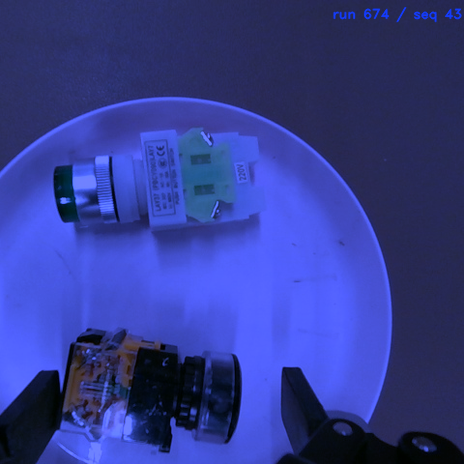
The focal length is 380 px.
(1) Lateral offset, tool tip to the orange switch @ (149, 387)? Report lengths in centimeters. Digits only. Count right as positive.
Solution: -0.7
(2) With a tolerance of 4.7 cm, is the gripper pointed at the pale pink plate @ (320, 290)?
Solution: no
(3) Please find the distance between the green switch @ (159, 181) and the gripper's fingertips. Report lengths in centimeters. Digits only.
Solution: 8.6
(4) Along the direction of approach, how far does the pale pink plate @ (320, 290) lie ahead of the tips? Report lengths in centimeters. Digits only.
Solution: 1.7
